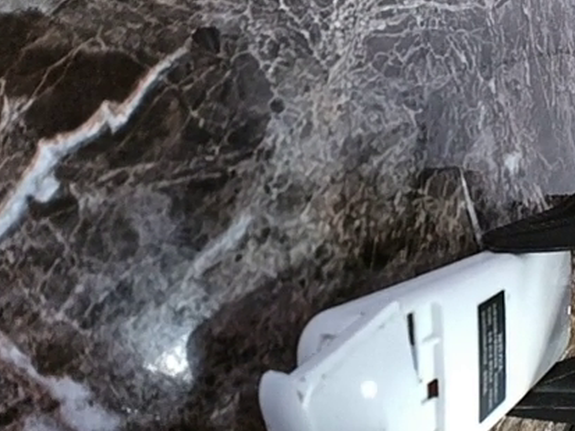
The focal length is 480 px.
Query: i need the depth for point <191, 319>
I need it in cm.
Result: Close to 8.8 cm.
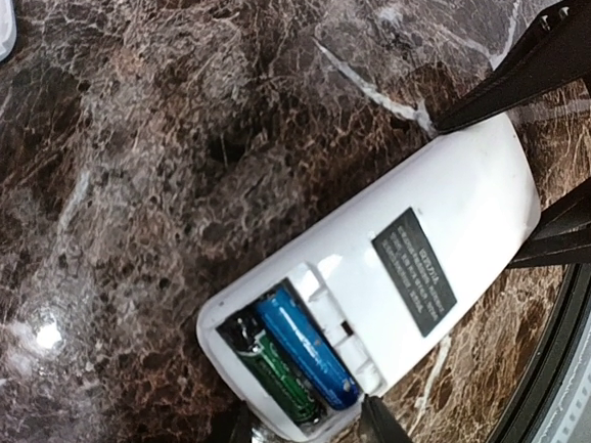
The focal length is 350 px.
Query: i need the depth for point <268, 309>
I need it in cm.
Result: Close to 8.4 cm.
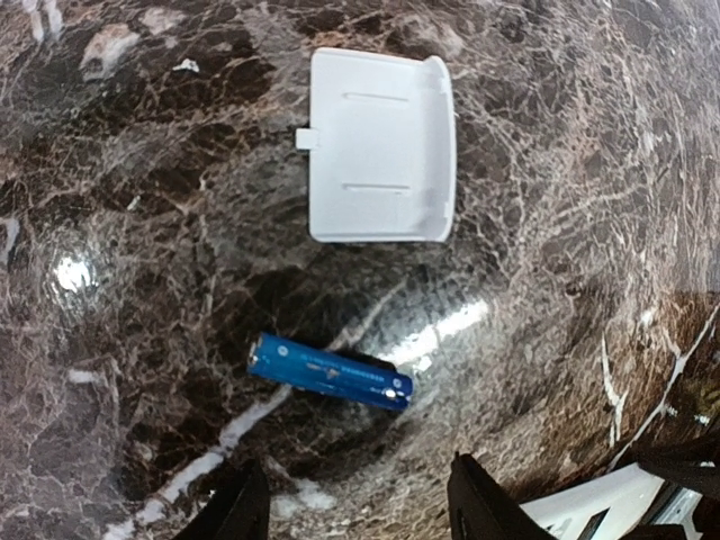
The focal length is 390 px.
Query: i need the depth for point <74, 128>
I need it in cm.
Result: Close to 7.2 cm.
